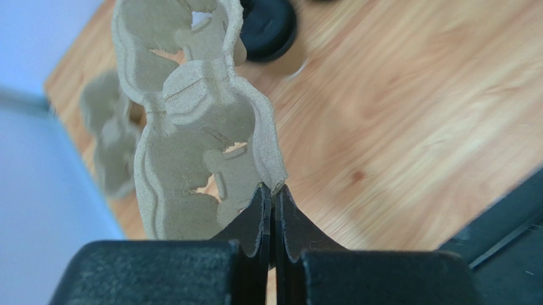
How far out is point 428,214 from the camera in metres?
0.311

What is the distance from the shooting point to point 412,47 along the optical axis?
0.333 m

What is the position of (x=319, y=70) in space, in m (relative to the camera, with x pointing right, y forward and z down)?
(0.060, 0.372, -0.114)

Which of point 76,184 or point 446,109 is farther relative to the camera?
point 76,184

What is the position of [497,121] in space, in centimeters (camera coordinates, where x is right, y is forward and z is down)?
(24.2, 29.6, -3.7)

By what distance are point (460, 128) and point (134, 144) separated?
460 millimetres

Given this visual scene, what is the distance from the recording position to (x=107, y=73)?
17.65 inches

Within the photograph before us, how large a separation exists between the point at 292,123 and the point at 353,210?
0.139m

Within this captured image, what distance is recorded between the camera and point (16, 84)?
564 millimetres

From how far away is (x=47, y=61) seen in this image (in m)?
0.567

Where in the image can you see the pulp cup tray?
(191, 127)

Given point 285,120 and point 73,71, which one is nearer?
point 285,120

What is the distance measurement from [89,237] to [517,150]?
2.071 feet

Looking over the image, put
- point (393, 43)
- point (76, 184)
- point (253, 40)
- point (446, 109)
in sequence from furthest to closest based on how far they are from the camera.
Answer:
point (76, 184) → point (393, 43) → point (446, 109) → point (253, 40)

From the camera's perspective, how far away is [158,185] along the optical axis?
0.501 feet

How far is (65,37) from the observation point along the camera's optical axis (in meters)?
0.554

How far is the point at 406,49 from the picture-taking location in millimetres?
335

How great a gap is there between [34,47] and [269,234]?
2.282 ft
